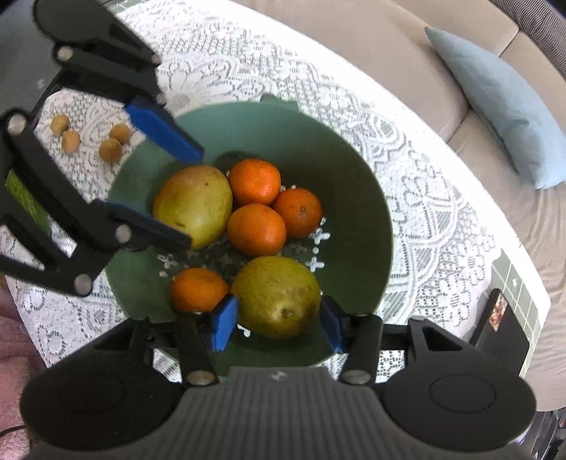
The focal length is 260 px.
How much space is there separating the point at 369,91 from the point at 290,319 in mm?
362

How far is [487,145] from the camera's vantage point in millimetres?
383

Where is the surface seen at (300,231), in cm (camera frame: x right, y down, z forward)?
(1.8, -0.6, 22.0)

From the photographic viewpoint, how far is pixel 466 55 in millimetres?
361

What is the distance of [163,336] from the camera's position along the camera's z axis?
0.299ft

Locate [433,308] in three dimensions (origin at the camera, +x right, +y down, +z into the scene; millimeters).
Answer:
(169, 77, 248)

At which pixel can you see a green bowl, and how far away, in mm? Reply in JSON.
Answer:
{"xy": [353, 184], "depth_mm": 198}

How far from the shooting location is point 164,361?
7.54 inches

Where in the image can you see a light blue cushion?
[495, 103]

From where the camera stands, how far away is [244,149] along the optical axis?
0.731ft

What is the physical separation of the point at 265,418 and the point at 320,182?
0.20 meters

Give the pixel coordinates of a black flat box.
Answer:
(502, 326)

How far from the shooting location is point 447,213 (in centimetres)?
29.5

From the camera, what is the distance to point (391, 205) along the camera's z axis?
28.0 centimetres

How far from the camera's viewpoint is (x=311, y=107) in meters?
0.31

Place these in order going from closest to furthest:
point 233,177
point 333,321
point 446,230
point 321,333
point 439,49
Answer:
point 333,321 → point 321,333 → point 233,177 → point 446,230 → point 439,49

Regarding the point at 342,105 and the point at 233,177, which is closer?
the point at 233,177

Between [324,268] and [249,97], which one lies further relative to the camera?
[249,97]

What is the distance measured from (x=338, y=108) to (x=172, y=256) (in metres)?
0.27

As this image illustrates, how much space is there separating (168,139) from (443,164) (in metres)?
0.36
